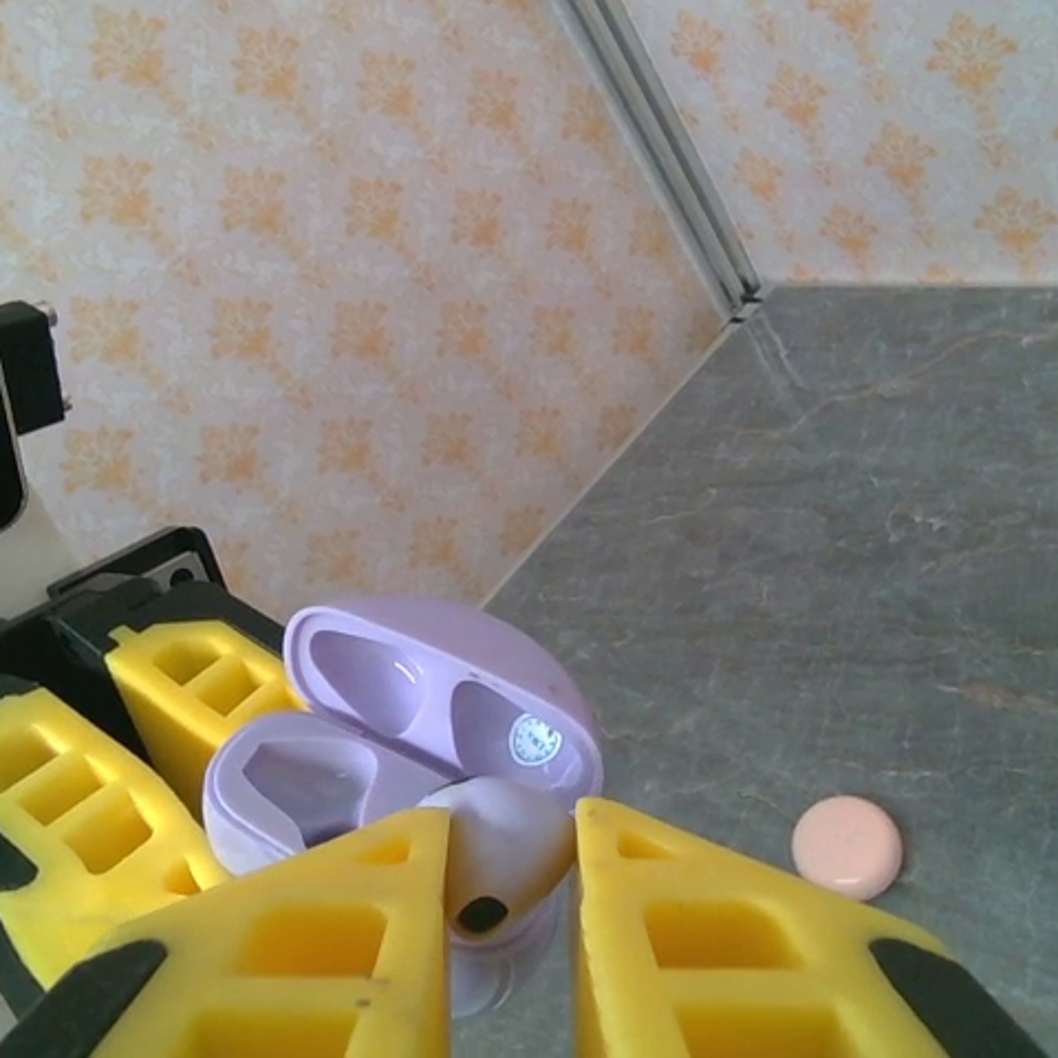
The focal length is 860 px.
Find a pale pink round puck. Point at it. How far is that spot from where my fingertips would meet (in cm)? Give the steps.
Where the fingertips would meet: pixel (517, 845), depth ≈ 9.3 cm
Pale pink round puck: pixel (845, 836), depth ≈ 40.0 cm
Ahead = object depth − fingertip depth = 40.0 − 9.3 = 30.7 cm
Right of the fingertips ≈ 15.4 cm
Down from the fingertips ≈ 11.2 cm
Total distance = √(ahead² + right² + down²) = √(30.7² + 15.4² + 11.2²) = 36.1 cm
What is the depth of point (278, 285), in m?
0.66
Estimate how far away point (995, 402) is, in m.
0.56
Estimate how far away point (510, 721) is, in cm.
11.3
